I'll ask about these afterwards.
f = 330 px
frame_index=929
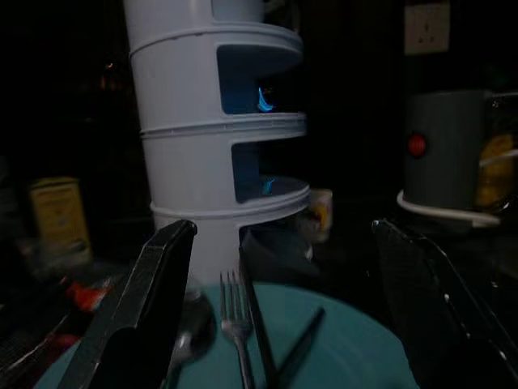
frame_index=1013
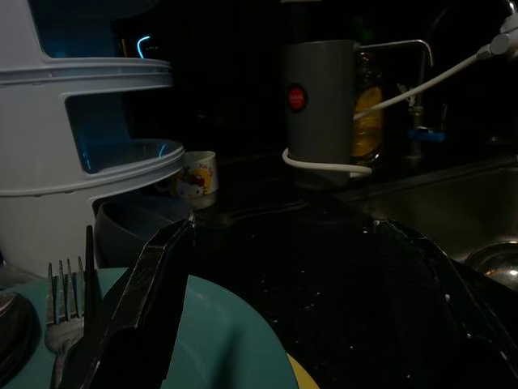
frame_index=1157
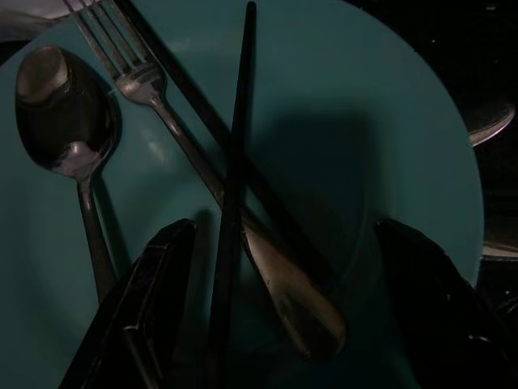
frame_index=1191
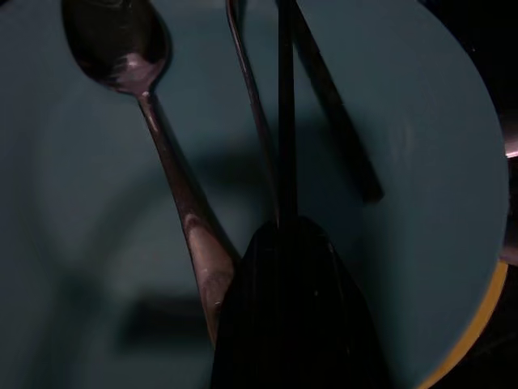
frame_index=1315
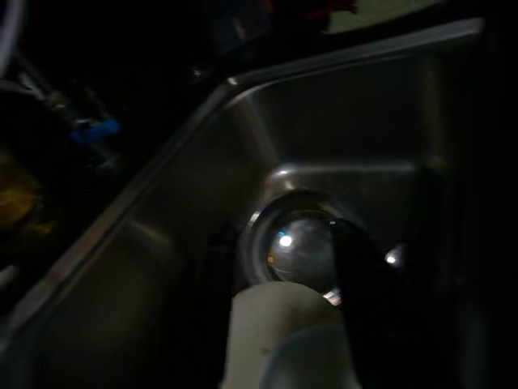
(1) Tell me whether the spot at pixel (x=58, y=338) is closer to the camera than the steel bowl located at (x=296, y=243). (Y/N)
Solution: Y
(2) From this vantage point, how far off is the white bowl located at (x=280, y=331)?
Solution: 301 millimetres
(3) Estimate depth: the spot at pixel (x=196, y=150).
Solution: 473 millimetres
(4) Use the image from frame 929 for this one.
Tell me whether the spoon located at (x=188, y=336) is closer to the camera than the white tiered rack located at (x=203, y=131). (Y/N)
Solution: Y
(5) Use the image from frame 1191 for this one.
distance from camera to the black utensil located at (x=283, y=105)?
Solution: 121 millimetres
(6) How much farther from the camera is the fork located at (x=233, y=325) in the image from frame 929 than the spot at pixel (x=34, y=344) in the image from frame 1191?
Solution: 137 millimetres
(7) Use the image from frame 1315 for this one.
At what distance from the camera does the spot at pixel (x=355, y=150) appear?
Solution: 527 millimetres
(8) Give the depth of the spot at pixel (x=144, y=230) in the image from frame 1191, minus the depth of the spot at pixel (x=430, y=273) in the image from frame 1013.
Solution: 45 millimetres
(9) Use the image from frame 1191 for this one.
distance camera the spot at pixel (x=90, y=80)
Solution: 132 millimetres
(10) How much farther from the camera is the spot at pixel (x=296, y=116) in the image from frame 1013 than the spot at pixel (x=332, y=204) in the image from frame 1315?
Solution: 108 millimetres
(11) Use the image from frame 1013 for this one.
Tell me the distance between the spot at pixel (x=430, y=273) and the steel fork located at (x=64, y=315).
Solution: 198 millimetres
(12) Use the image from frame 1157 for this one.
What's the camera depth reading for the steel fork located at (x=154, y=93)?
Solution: 143 millimetres
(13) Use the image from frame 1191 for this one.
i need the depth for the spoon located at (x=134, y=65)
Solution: 124 millimetres
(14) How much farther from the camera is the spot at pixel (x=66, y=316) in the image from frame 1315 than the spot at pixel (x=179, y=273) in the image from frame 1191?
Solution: 213 millimetres
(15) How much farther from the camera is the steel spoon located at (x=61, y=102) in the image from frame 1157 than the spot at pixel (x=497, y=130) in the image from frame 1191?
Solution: 20 millimetres
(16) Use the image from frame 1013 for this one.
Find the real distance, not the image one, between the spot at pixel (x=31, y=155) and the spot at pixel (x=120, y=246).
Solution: 123 millimetres
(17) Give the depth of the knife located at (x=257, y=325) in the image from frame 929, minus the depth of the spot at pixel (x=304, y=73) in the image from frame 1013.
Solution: -283 millimetres
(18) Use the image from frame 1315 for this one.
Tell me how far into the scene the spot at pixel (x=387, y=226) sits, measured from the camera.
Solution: 447 millimetres
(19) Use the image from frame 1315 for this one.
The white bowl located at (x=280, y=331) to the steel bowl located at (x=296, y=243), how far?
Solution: 158 millimetres
